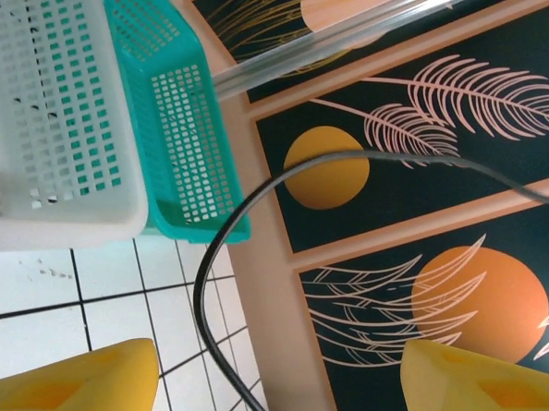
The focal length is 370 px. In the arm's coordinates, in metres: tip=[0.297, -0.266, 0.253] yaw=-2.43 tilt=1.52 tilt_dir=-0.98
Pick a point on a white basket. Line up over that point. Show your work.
White basket: pixel (62, 180)
Where the gripper would land: left of the picture
Gap right in the picture ≈ -0.013 m (measured in the arm's xy plane; from this camera angle, the point appears right of the landing spot)
Gap up in the picture ≈ 0.210 m
Picture right, in the arm's axes = (cos(yaw), sin(yaw)) = (cos(-2.43), sin(-2.43)) = (-0.757, -0.653)
Picture up, in the arm's axes = (-sin(yaw), cos(yaw)) = (0.653, -0.757)
Move = gap right × picture right + gap up × picture up = -0.013 × (-0.757, -0.653) + 0.210 × (0.653, -0.757) = (0.147, -0.150) m
Target = tip + move = (0.297, -0.266) + (0.147, -0.150) = (0.444, -0.416) m
Distance to move = √(0.147² + (-0.150)²) = 0.210 m
Already lined up (within 0.02 m)? 0.210 ≥ 0.02, so no
